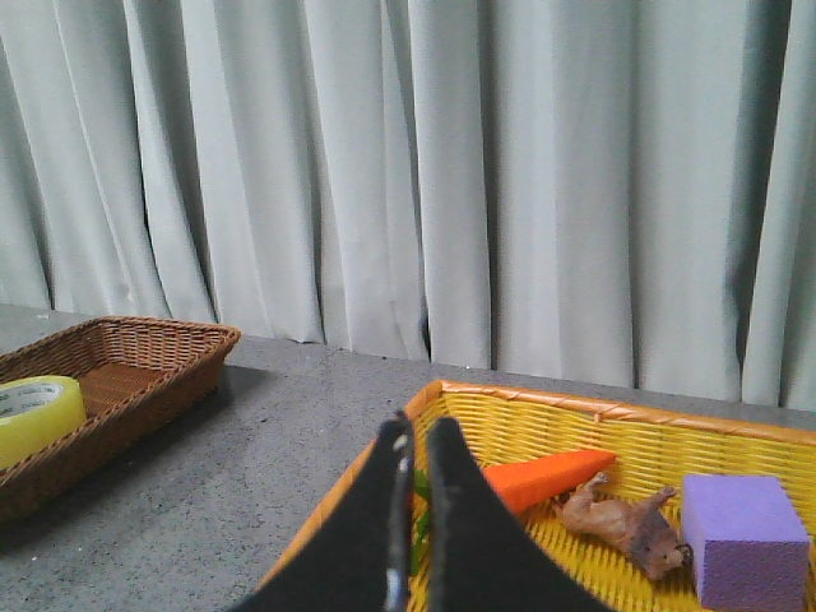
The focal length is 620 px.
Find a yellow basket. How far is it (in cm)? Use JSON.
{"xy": [508, 423], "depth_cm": 55.0}
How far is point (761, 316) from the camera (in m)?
0.613
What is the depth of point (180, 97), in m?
0.815
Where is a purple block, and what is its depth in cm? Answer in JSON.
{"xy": [743, 529], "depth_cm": 38.1}
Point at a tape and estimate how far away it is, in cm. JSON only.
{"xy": [41, 407], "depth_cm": 58.3}
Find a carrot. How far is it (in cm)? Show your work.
Pixel: (528, 483)
Endpoints: (547, 455), (555, 495)
Span in the image = √((555 − 547)² + (495 − 455)²) = 41 px
True span ≈ 3.0 cm
Depth = focal length × true span ÷ span in the image = 620 × 3.0 ÷ 41 = 45.4 cm
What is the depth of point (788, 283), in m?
0.598
